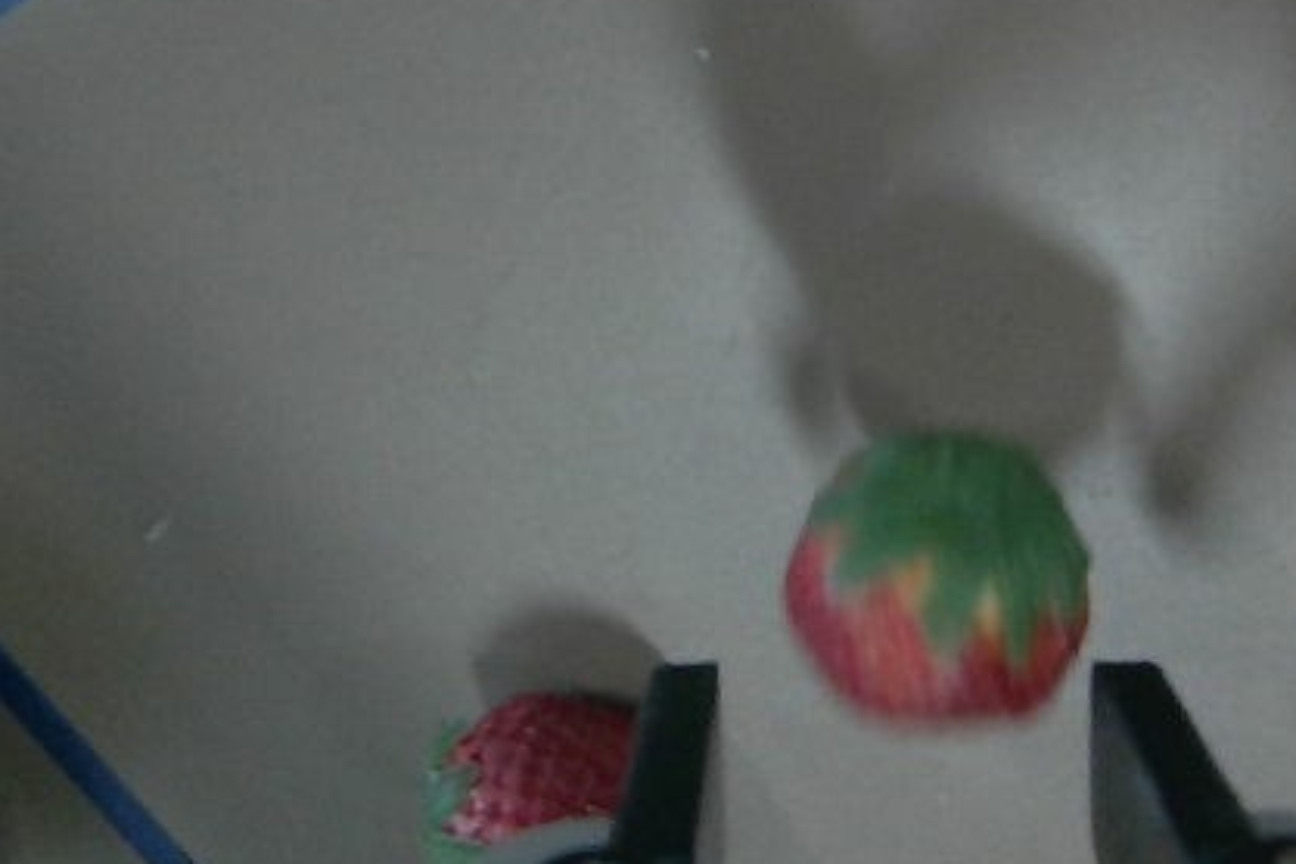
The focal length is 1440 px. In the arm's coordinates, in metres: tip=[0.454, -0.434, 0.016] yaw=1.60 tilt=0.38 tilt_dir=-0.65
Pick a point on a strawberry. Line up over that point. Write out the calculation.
Strawberry: at (937, 567)
Spot straight below the gripper: (937, 615)
Offset right in the picture ≈ 0.004 m
Offset up in the picture ≈ 0.026 m
Picture right, in the arm's axes = (cos(yaw), sin(yaw)) = (cos(1.60), sin(1.60)) = (-0.029, 1.000)
Picture up, in the arm's axes = (-sin(yaw), cos(yaw)) = (-1.000, -0.029)
Move = offset right · picture right + offset up · picture up = 0.004 · (-0.029, 1.000) + 0.026 · (-1.000, -0.029) = (-0.026, 0.003) m
Target = tip + move = (0.454, -0.434) + (-0.026, 0.003) = (0.428, -0.431) m
Distance to move = √((-0.026)² + 0.003²) = 0.026 m
Lined up to begin with (within 0.02 m)? 0.026 ≥ 0.02, so no
